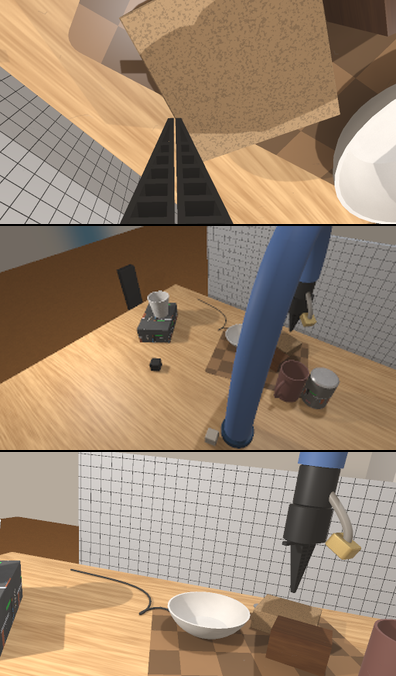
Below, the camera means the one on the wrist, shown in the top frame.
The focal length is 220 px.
> Compare the depth of the spot at 91,24 and the spot at 346,108. Which is farther?
spot at 346,108
> Report the depth value at the spot at 168,53. [cm] Digits only.
11.3
> how far apart the spot at 327,72 and the box at 241,48
[cm] Digits only.
5.0
> depth of the spot at 327,72
[cm] Digits only.
12.7
> Tell me how far into the scene the box at 241,48 sits, measured from the camera. [cm] Digits only.
11.6
> Estimate the real-world distance between the spot at 91,24 and the spot at 168,53. [cm] Digits only.
6.2
> Could you estimate how far the spot at 22,69 is from the camera in cm? Digits only.
14.5
